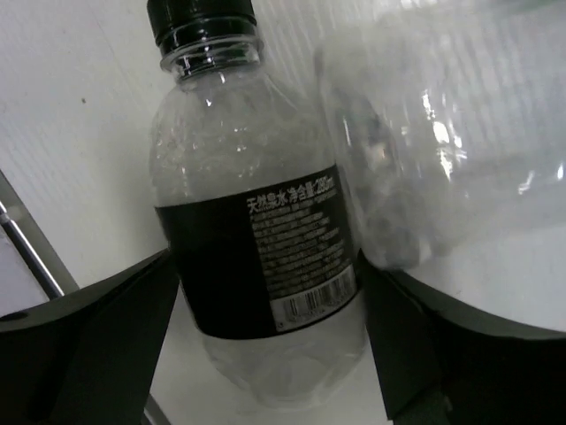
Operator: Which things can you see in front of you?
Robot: I can see a small clear bottle with a black cap and label, a clear plastic object, a pale surface, a thin metallic strip at the left and my black gripper fingers.
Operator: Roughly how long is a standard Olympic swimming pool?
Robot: An Olympic swimming pool is 50 metres long.
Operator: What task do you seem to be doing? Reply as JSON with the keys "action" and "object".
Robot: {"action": "grasping", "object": "water bottle"}
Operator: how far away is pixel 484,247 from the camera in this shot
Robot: 5.3 inches
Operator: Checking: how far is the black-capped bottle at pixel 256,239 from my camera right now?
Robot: 3.8 inches
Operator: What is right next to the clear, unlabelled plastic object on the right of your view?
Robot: A small water bottle with a black label is right next to it.
